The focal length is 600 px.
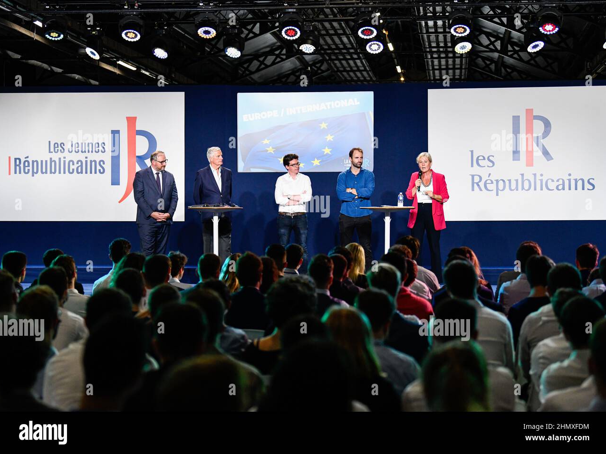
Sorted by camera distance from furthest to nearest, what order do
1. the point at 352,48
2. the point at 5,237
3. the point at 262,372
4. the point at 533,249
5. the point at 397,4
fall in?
the point at 352,48, the point at 5,237, the point at 397,4, the point at 533,249, the point at 262,372

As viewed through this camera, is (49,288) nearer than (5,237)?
Yes

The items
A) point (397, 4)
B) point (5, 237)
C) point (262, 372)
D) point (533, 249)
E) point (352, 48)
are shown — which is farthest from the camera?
point (352, 48)

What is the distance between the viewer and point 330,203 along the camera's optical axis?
30.2ft

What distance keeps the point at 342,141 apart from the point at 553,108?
10.4 ft

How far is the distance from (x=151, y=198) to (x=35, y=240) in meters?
2.93

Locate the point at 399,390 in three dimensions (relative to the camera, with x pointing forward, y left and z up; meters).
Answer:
(2.18, -0.35, -0.60)

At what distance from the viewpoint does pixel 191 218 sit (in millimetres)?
9300

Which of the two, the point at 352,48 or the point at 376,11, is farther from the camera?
the point at 352,48

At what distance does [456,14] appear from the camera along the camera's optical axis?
299 inches

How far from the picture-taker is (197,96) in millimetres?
9285

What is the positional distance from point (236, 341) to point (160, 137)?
702 cm

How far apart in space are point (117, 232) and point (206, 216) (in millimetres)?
2016

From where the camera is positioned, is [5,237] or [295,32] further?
[5,237]

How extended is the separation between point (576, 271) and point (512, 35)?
10.3 m

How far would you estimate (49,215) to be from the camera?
9328mm

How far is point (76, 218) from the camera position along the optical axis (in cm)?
930

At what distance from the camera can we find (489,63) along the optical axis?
1513 cm

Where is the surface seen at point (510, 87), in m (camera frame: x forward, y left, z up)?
(8.90, -3.10, 2.09)

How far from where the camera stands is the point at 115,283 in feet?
10.4

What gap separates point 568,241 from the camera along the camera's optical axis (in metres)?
8.93

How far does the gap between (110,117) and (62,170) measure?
1.10m

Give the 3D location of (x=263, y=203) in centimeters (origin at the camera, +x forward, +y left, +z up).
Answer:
(924, 62, 36)
